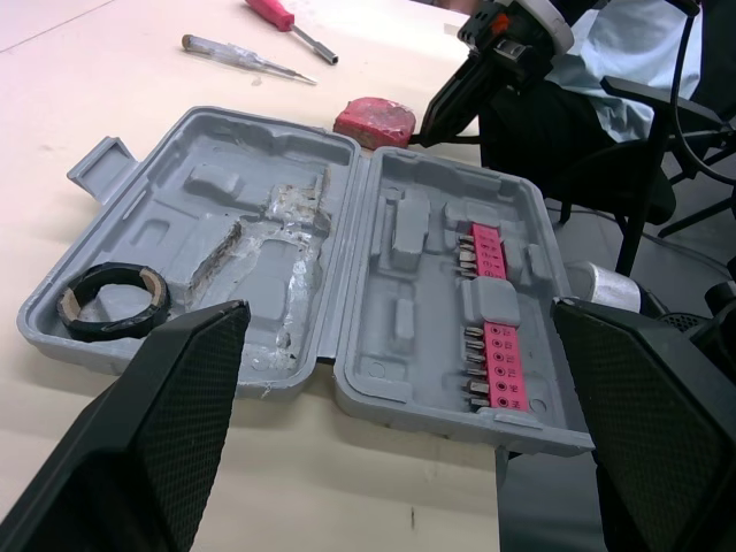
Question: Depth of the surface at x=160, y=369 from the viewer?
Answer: 66mm.

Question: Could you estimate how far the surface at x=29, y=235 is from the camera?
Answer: 233mm.

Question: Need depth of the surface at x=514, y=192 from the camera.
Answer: 318mm.

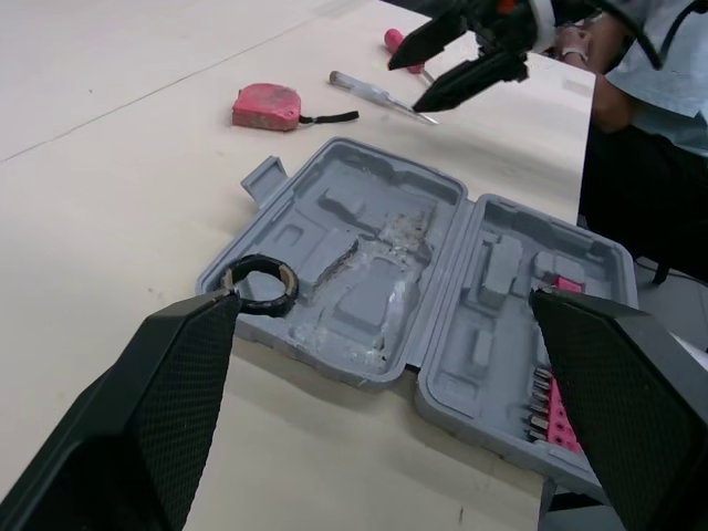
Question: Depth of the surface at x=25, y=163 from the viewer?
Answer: 308mm.

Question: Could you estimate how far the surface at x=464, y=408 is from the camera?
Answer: 207mm.

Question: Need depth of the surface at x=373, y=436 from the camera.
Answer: 209mm.

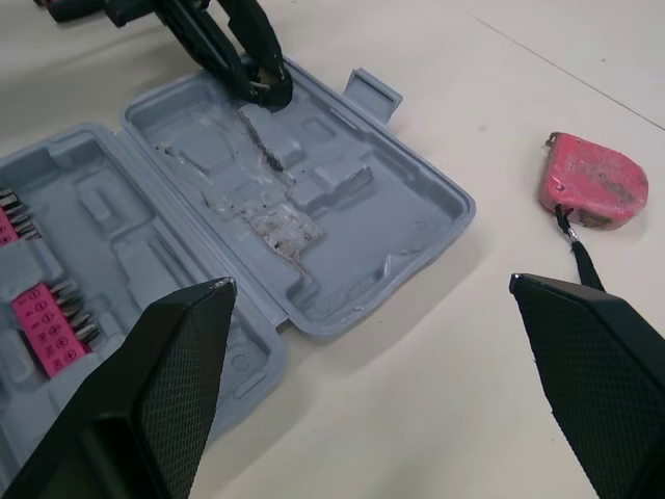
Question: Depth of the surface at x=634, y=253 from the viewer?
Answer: 230mm.

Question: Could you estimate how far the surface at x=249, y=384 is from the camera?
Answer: 163mm.

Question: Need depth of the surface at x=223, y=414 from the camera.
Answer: 156mm.

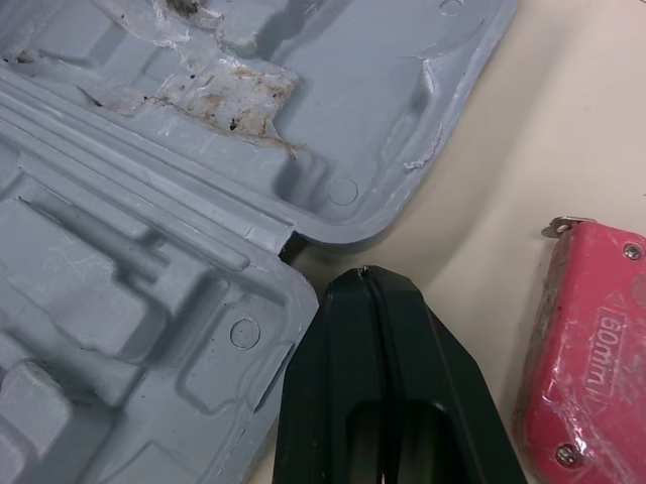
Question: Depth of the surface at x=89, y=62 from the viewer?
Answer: 148mm.

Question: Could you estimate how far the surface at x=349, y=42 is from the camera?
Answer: 136mm.

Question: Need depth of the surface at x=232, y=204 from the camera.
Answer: 100mm.

